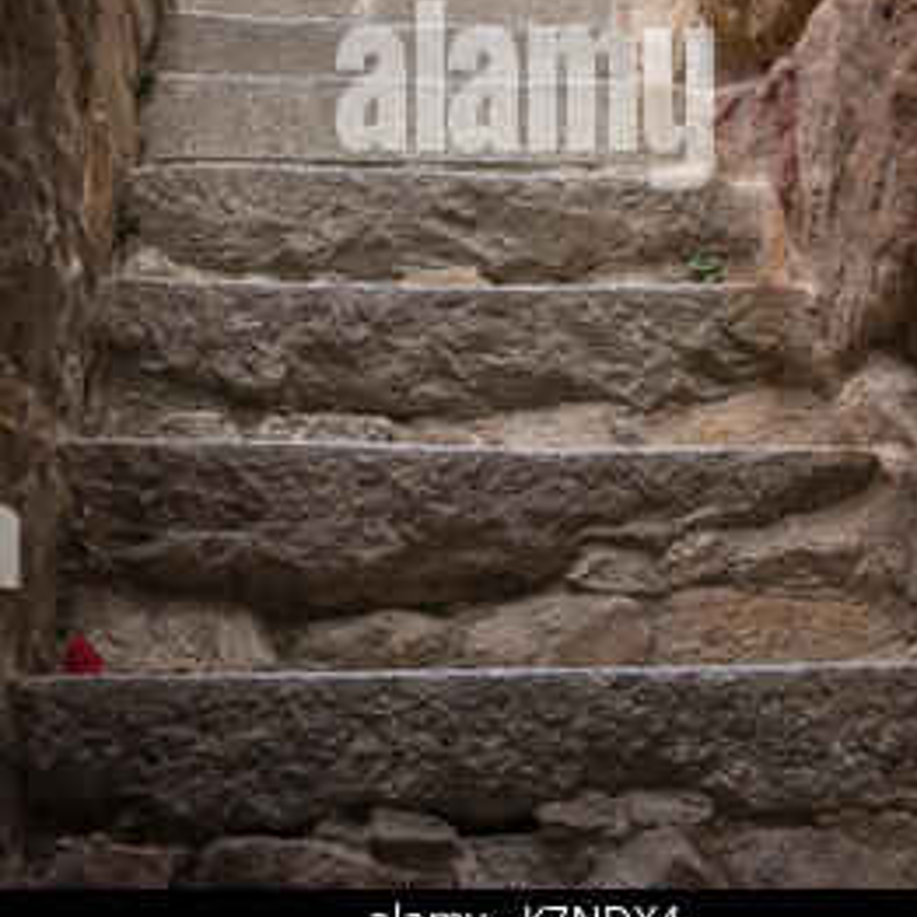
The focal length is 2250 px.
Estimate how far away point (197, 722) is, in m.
2.488
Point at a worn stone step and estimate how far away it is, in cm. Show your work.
Pixel: (488, 554)
Endpoints: (68, 547), (901, 561)
Span in pixels = sqrt((901 - 68)^2 + (561 - 547)^2) = 833 px
Physical span ≈ 102.2 cm
Depth = focal length * physical span / span in pixels = 2250 * 102.2 / 833 = 276.1 cm
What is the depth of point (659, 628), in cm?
275.2
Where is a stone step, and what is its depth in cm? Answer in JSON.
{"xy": [551, 757], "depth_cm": 250.7}
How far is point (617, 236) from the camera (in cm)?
331.6
